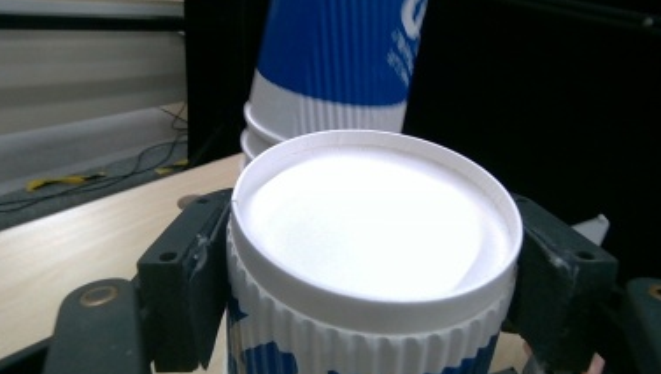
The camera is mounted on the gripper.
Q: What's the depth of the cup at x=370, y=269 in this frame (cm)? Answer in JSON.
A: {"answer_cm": 7.0}
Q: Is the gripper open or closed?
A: Partly open, around a cup
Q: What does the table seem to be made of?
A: Light-coloured wood
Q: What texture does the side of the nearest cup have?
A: It has raised vertical ridges running around it.
